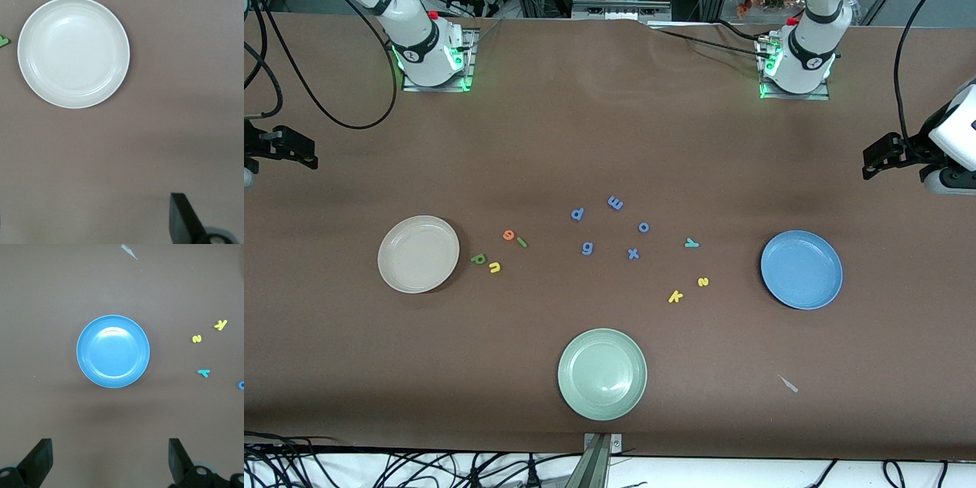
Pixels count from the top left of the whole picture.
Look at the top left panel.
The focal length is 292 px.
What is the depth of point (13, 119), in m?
0.568
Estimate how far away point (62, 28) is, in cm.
52.3
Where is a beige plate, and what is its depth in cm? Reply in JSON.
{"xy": [73, 52], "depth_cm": 53.4}
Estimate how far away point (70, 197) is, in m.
0.606
